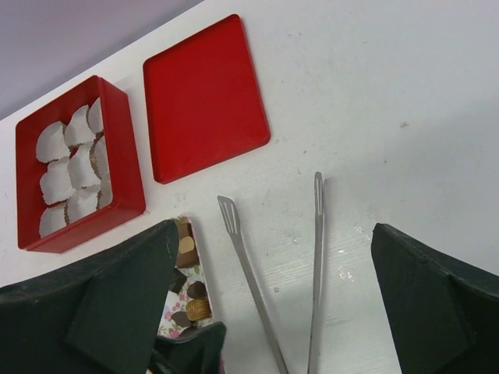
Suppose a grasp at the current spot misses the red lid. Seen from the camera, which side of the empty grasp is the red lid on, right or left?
left

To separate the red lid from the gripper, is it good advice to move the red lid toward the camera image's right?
no

